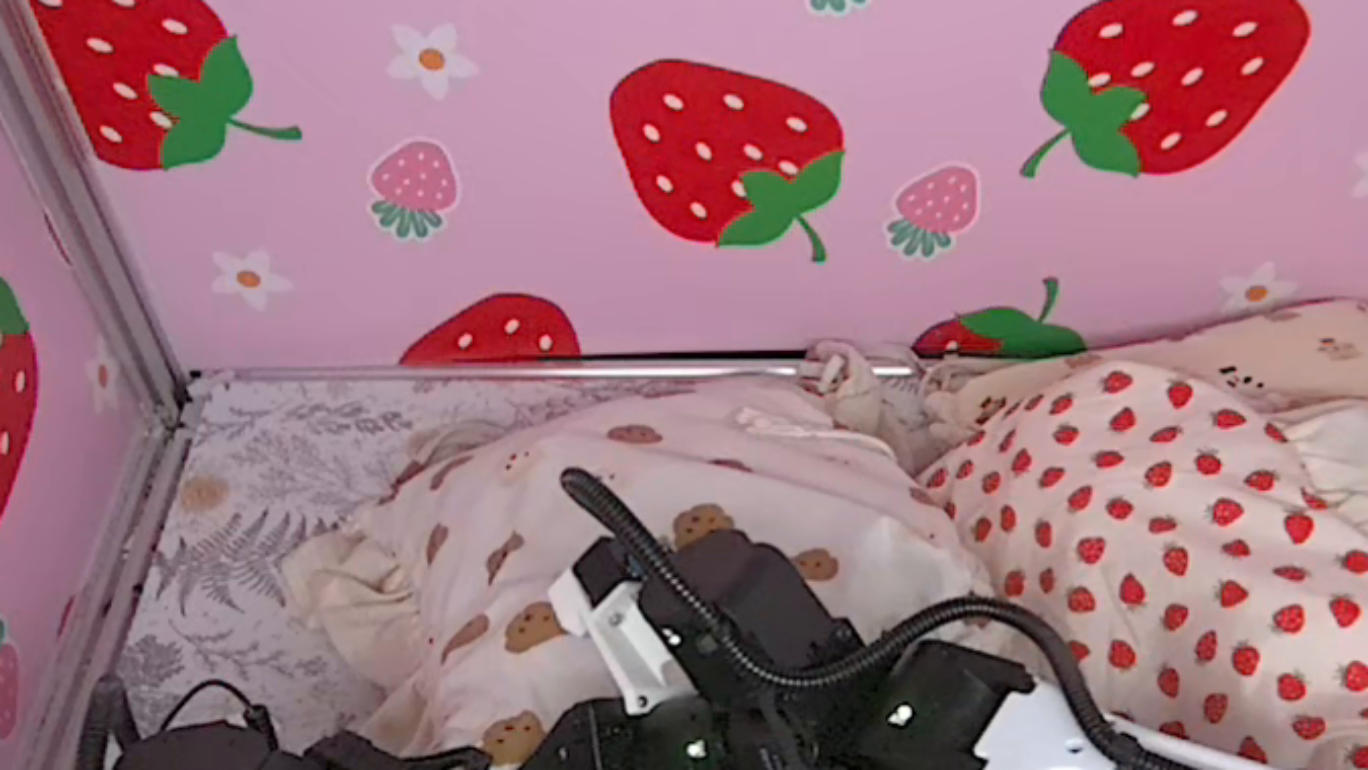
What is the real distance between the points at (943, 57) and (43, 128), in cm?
64.2
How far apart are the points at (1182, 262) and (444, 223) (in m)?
0.597
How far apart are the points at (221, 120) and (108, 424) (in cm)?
28.4
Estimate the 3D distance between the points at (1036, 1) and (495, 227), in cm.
45.4
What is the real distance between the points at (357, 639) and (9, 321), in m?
0.339
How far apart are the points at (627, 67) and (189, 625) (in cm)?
51.9
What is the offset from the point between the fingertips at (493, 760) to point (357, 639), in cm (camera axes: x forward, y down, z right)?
27.8, -4.1, -15.2
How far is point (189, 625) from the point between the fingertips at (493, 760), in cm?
43.9
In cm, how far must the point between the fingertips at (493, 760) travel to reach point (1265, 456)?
47.3
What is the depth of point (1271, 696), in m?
0.775
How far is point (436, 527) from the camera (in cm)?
101.2
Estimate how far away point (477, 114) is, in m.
1.090
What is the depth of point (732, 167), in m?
1.137
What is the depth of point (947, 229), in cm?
119.4
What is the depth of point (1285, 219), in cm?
118.6
